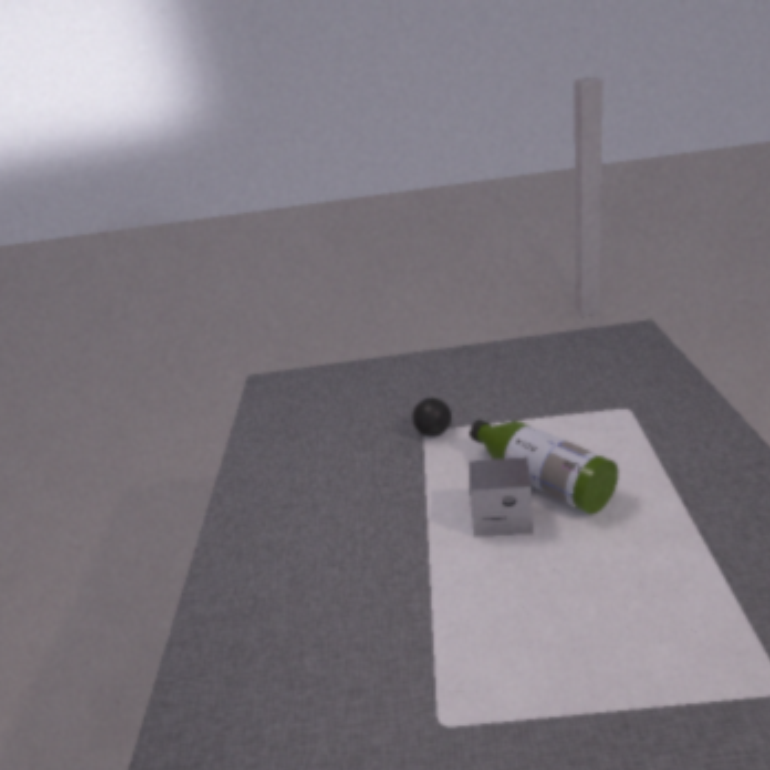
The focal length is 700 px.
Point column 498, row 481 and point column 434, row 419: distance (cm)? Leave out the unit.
21.4
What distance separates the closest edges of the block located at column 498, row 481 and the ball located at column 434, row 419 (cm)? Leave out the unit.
15.6
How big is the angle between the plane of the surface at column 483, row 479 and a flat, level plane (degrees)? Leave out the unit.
2
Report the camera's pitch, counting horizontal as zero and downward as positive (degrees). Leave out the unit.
27
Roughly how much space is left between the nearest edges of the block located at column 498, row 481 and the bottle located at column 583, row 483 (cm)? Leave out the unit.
1.0
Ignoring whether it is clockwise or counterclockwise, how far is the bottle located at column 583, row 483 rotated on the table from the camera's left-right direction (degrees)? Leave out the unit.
51
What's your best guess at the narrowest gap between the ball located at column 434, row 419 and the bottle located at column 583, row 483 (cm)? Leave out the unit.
5.4
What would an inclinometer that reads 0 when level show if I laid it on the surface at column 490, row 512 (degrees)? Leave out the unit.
89
